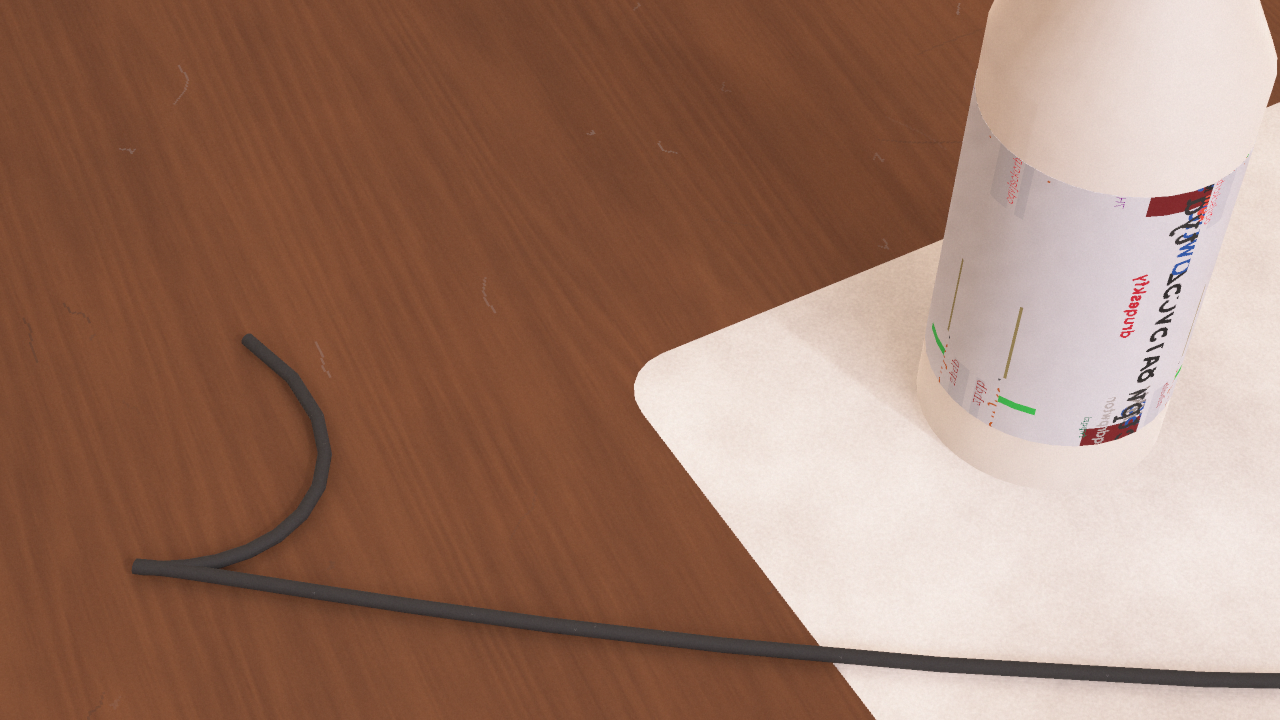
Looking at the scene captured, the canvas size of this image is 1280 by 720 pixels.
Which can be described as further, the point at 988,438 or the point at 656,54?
the point at 656,54

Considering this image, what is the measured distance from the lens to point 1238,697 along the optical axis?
0.444m

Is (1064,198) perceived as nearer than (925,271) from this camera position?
Yes

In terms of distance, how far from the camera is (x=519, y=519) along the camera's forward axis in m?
0.468

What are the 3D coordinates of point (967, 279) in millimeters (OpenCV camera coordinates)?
(68, -17, 452)

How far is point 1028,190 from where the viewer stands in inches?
16.65

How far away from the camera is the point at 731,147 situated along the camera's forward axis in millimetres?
551

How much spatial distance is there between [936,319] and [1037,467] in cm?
3.9

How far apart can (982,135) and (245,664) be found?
18.1 centimetres

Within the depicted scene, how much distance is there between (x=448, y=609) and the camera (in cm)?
44.7

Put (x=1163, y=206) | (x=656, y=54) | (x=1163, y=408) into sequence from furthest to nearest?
(x=656, y=54)
(x=1163, y=408)
(x=1163, y=206)

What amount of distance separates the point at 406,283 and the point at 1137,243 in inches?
6.94

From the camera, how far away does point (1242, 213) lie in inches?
21.31

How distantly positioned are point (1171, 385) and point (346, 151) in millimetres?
209

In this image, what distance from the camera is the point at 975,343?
18.09 inches

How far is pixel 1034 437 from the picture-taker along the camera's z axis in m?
0.467

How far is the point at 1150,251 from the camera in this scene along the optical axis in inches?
16.75

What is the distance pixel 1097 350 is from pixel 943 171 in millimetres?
113

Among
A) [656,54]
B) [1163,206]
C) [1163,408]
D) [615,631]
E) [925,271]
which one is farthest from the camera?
[656,54]

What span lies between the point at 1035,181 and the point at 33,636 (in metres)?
0.219

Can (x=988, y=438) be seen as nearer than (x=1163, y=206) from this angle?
No

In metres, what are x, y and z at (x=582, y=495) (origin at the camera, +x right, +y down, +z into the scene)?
(-0.012, 0.029, 0.473)

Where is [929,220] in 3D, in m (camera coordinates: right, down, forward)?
(0.071, -0.034, 0.535)
